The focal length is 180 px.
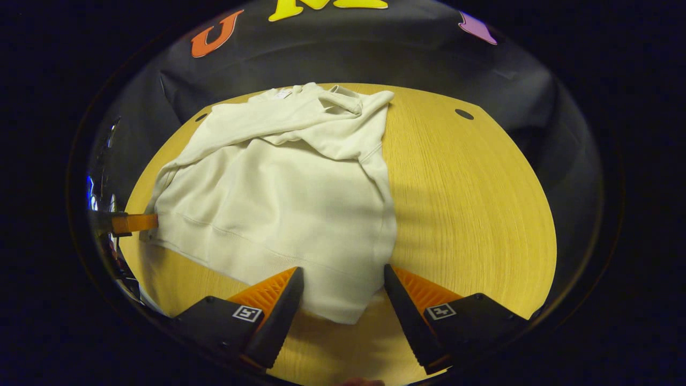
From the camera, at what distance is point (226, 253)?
0.462 ft

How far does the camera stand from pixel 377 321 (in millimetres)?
108

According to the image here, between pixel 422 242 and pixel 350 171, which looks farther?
pixel 350 171

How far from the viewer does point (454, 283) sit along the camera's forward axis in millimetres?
121

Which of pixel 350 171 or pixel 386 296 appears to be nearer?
pixel 386 296

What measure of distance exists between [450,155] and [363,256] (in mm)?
212

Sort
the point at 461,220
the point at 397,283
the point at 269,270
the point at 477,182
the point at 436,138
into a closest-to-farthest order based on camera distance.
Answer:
the point at 397,283 → the point at 269,270 → the point at 461,220 → the point at 477,182 → the point at 436,138

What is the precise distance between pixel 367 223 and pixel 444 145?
200 mm

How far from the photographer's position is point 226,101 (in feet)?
1.523

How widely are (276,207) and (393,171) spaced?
14.3 cm

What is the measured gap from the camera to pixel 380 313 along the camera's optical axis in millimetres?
112

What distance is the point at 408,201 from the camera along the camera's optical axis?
0.177 m

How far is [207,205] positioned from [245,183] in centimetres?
7.0

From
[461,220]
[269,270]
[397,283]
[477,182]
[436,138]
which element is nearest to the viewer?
[397,283]

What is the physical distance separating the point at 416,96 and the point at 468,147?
25.4 centimetres

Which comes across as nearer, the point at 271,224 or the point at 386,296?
the point at 386,296

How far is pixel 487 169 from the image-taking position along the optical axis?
204 mm

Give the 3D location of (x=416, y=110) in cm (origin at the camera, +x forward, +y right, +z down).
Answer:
(30.5, 15.7, -21.3)

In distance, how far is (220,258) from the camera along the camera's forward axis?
0.137 meters

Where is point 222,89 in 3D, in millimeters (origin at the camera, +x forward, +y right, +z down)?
(418, -490, -494)

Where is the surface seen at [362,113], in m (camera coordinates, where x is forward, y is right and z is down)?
(0.243, 0.029, -0.150)

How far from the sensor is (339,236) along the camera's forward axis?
6.04 inches

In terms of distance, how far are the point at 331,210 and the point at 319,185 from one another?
0.038m
